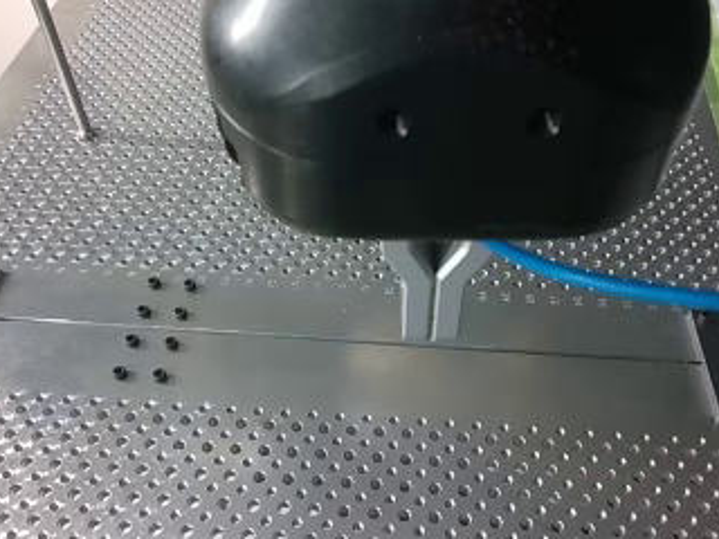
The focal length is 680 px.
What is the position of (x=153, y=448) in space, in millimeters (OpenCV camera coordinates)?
(-144, 125, 480)

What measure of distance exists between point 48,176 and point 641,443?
1.904ft

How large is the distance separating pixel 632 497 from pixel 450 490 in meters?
0.123

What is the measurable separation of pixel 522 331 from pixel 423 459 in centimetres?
14.2

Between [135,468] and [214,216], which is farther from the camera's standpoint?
[214,216]

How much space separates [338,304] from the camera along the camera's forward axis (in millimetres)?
568

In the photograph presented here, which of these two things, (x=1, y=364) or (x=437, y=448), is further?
(x=1, y=364)

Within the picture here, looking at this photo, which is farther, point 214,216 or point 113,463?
point 214,216

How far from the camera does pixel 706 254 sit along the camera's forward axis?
60.4 centimetres

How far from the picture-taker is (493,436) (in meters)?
0.486

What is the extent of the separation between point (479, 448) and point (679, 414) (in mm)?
153

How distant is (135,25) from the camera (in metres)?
0.863

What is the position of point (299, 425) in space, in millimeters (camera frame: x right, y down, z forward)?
(-43, 114, 494)

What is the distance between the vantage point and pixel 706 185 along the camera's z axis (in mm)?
667

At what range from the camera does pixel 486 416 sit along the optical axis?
49.5 cm

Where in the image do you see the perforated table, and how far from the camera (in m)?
(234,472), 0.469 m

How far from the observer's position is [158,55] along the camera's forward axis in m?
0.819

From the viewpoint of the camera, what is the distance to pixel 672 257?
1.975ft
